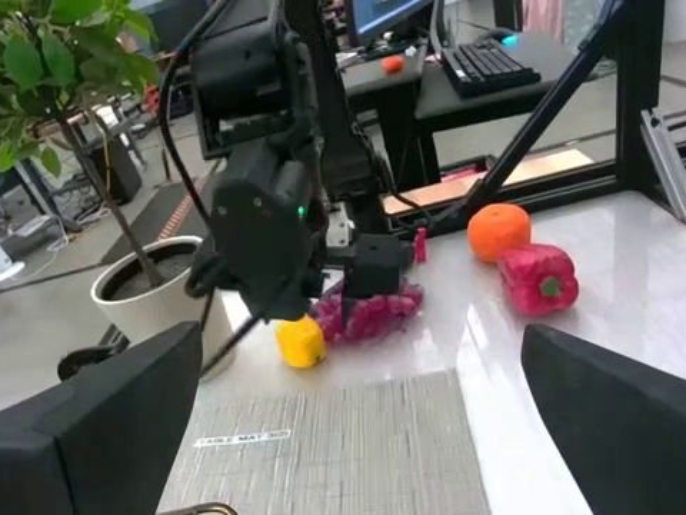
depth of the spot at 185,358
[inches] Just the number.
3.7
Which object lies further away from the lens, the spot at 399,83 or the spot at 236,375?
spot at 399,83
Measure the straight-line distance from the spot at 346,169 to the spot at 185,358. [inches] Just the number.
20.4
Going by depth from the camera, is the spot at 46,118 the nearer one relative to the spot at 673,203?
Yes.
Tell me how much more distant the spot at 346,169 is than the spot at 449,415. [inches] Just the number.
7.7
